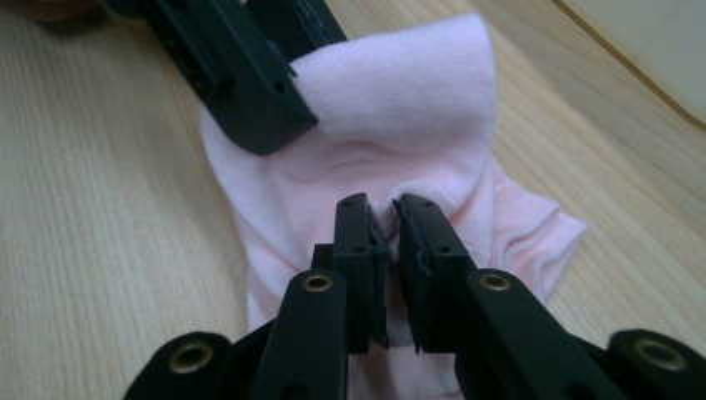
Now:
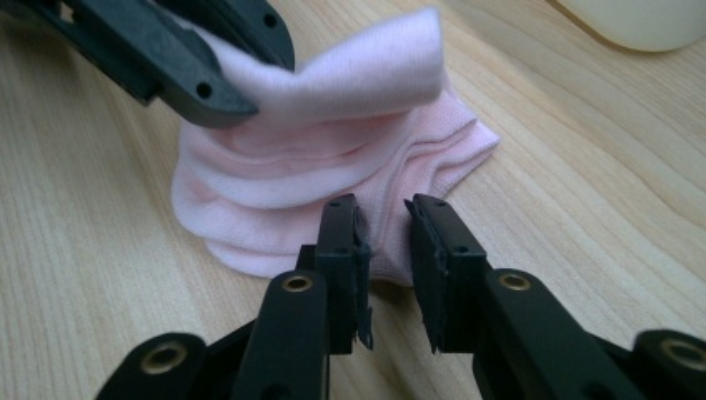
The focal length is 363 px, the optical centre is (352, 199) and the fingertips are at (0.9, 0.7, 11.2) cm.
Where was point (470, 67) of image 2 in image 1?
[559, 132]
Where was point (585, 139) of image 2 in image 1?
[679, 221]
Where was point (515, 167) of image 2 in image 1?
[612, 246]
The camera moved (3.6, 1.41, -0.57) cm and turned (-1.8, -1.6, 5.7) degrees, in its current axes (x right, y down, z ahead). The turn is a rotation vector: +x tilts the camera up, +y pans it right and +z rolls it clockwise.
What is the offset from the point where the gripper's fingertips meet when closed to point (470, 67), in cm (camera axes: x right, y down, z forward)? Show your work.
Same point in image 1: (559, 132)
Lens distortion: small
With the camera's turn undone = (559, 132) rotated by (1.8, 1.6, -5.7) degrees = (566, 98)
Parallax in x = 566 - 470 = 96 px
Pixels from centre = 566 - 352 = 214 px
Depth = (focal length × move right - pixels from centre × move ahead) / parallax = (363 × 3.6 - 214 × (-0.57)) / 96 = (1306.8 - (-121.98)) / 96 = 1428.78 / 96 = 14.9 cm
Right of the camera = (x - centre x) × depth / focal length = (470 - 352) × 14.9 / 363 = 4.8 cm
Down from the camera = (y - centre y) × depth / focal length = (67 - 199) × 14.9 / 363 = -5.4 cm
Offset = (right, down, depth) - fingertips = (4.8, -5.4, 14.9) - (0.9, 0.7, 11.2) = (3.9, -6.1, 3.7) cm
Would the fingertips close on that exact spot? no
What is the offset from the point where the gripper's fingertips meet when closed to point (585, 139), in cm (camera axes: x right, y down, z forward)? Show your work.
Same point in image 1: (679, 221)
Lens distortion: small
With the camera's turn undone = (679, 221) rotated by (1.8, 1.6, -5.7) degrees = (698, 176)
Parallax in x = 698 - 585 = 113 px
Pixels from centre = 698 - 352 = 346 px
Depth = (focal length × move right - pixels from centre × move ahead) / parallax = (363 × 3.6 - 346 × (-0.57)) / 113 = (1306.8 - (-197.22)) / 113 = 1504.02 / 113 = 13.3 cm
Right of the camera = (x - centre x) × depth / focal length = (585 - 352) × 13.3 / 363 = 8.5 cm
Down from the camera = (y - centre y) × depth / focal length = (139 - 199) × 13.3 / 363 = -2.2 cm
Offset = (right, down, depth) - fingertips = (8.5, -2.2, 13.3) - (0.9, 0.7, 11.2) = (7.6, -2.9, 2.1) cm
Would the fingertips close on that exact spot? no
